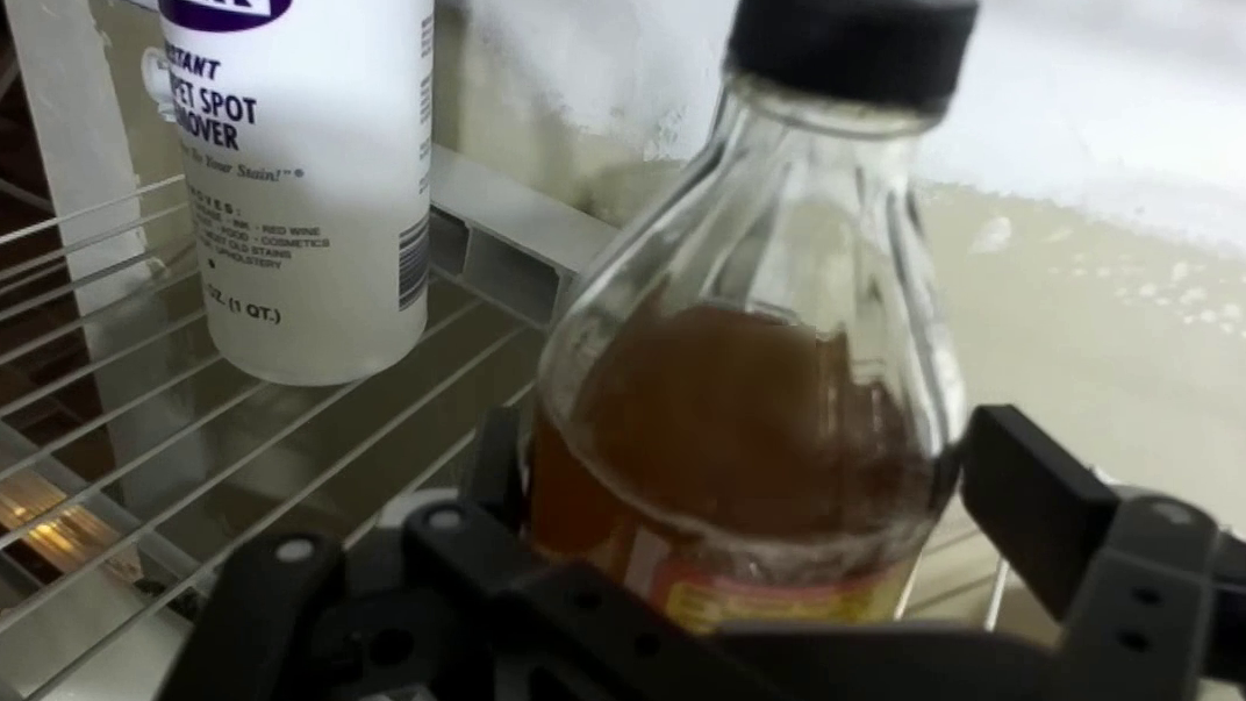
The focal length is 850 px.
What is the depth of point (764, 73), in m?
0.114
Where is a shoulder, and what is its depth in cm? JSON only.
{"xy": [728, 262], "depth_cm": 12.6}
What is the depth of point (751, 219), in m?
0.123
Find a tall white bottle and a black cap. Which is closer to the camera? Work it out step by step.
Tall white bottle: at (308, 169), depth ≈ 25.6 cm
Black cap: at (851, 36), depth ≈ 10.6 cm
Depths: 10.6 < 25.6
Closer: black cap
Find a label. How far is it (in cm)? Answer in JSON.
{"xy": [773, 599], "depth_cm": 12.5}
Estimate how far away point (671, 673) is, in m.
0.079
